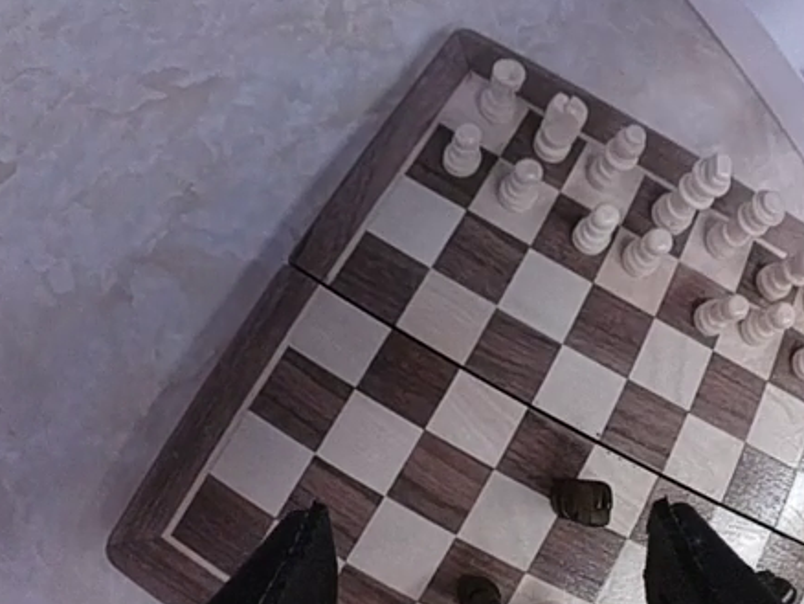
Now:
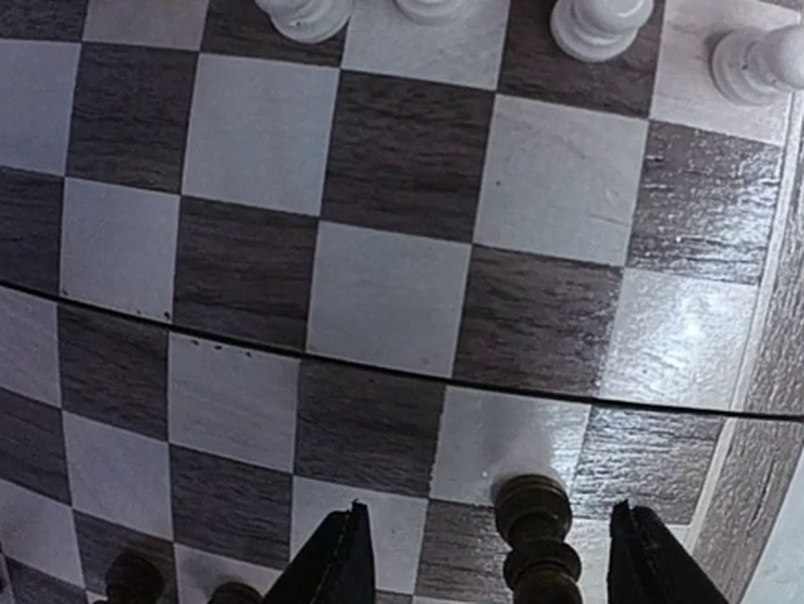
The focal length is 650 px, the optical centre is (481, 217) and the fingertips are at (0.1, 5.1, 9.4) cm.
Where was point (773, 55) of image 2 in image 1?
out of view
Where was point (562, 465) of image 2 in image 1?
[753, 560]
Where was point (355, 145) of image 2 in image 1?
[711, 386]
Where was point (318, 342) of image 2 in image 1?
[670, 469]
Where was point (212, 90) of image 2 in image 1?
[656, 337]
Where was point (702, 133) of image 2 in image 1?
out of view
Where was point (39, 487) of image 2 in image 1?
[433, 516]
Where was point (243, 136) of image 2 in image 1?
[665, 363]
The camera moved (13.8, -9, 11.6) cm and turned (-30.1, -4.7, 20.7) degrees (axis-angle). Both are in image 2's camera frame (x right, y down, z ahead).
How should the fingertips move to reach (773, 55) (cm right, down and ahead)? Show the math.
Match in image 1: out of view, so can't triangulate
Depth by eye ≈ 9.9 cm
Right of the camera ≈ 4.9 cm
Down from the camera ≈ -2.7 cm
Offset = (right, down, depth) − fingertips = (4.9, -2.7, 9.9) − (0.1, 5.1, 9.4) = (4.8, -7.8, 0.5) cm
Between the fingers? no
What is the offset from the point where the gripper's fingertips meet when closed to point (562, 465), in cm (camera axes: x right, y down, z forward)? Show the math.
Match in image 1: (753, 560)
Lens distortion: too large to triangulate
Depth by eye ≈ 13.3 cm
Right of the camera ≈ 1.8 cm
Down from the camera ≈ 5.4 cm
Offset = (right, down, depth) − fingertips = (1.8, 5.4, 13.3) − (0.1, 5.1, 9.4) = (1.7, 0.3, 3.9) cm
Between the fingers? no
